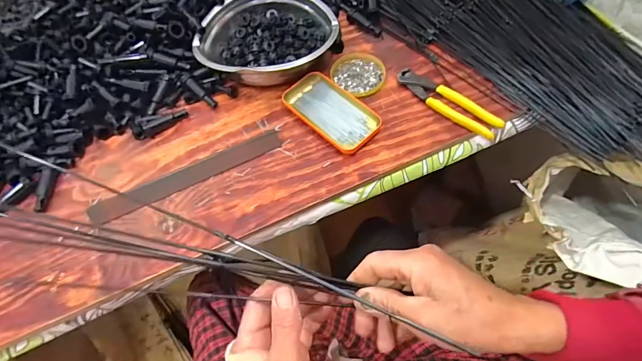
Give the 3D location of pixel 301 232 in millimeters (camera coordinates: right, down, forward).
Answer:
(-64, 176, 1251)

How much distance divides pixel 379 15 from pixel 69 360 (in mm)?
1054

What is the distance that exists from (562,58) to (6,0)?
1.054 meters

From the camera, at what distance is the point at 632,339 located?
25.4cm

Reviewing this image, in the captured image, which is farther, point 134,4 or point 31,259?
point 134,4

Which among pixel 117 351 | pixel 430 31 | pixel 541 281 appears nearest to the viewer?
pixel 430 31

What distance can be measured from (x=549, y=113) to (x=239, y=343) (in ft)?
1.637

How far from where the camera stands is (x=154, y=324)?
45.66 inches

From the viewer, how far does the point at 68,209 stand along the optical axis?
19.60 inches

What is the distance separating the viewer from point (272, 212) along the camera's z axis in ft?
1.561

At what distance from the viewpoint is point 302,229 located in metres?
1.248

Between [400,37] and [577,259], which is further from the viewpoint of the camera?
[400,37]

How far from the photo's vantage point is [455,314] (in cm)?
26.0

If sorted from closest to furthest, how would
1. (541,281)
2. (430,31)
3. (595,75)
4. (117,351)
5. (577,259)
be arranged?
(577,259)
(595,75)
(430,31)
(541,281)
(117,351)

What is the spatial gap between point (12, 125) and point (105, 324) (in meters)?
0.714

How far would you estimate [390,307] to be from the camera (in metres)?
0.286

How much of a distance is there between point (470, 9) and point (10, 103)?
735 millimetres

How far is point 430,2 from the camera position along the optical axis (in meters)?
0.614

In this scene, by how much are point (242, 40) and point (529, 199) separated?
54.8 cm

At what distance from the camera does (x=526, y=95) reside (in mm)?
530

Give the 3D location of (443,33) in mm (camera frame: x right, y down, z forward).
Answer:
(202, -243, 593)

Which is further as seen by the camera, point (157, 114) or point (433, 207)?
point (433, 207)

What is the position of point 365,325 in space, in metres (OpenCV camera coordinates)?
(0.038, 0.125, 0.315)
